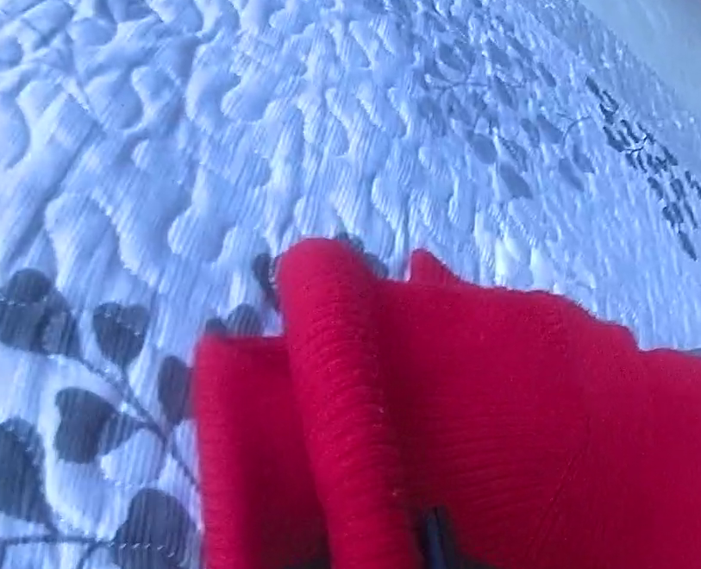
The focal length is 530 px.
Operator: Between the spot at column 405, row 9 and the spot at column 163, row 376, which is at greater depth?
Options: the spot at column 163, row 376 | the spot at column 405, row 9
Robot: the spot at column 405, row 9
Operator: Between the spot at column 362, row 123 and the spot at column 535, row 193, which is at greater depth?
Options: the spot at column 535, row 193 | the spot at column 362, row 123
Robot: the spot at column 535, row 193
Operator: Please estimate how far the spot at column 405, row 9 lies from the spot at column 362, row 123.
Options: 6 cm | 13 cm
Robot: 13 cm
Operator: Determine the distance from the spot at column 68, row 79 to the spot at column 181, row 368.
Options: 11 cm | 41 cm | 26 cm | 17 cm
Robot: 11 cm
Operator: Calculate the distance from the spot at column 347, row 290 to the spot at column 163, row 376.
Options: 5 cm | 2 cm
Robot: 5 cm
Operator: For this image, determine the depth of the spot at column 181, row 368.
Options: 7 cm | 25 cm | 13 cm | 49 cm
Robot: 13 cm
